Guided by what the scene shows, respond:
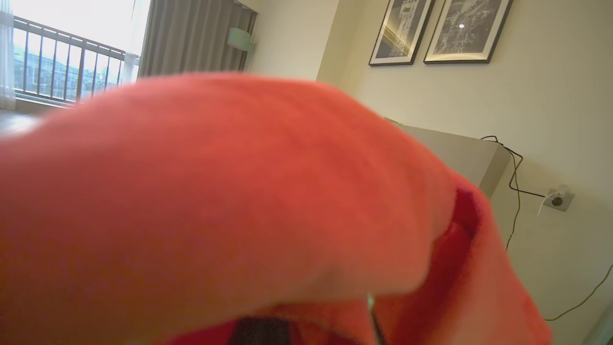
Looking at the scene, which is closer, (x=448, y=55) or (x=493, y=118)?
(x=493, y=118)

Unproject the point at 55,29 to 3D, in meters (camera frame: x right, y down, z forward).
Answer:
(-2.670, -1.536, 2.369)

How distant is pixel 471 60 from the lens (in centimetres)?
142.1

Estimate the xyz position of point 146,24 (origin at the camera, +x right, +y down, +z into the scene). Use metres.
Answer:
(-1.878, -1.750, 2.721)

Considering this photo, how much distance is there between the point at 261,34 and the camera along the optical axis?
10.374 feet

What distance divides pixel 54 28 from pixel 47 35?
9.9 cm

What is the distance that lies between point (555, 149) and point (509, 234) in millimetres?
435

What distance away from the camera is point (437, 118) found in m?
1.529

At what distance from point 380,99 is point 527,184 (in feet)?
3.661

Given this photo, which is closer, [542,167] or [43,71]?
[542,167]

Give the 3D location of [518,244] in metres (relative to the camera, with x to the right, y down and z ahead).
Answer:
(0.972, 0.324, 1.052)

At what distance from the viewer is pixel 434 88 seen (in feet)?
5.161

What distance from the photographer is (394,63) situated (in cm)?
183.7

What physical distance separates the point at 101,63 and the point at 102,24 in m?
0.433

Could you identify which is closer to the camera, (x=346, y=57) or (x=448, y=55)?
(x=448, y=55)

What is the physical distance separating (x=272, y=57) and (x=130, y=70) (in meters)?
1.774

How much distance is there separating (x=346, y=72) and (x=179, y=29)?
2267mm

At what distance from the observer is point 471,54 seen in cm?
142.2

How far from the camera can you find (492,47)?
133.6 cm

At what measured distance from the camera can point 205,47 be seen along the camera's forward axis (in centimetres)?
314.9

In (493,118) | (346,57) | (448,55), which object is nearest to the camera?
(493,118)

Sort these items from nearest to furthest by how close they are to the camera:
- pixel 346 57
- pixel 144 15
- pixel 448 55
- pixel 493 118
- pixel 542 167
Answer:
pixel 542 167, pixel 493 118, pixel 448 55, pixel 346 57, pixel 144 15

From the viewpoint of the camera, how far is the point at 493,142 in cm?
100.2
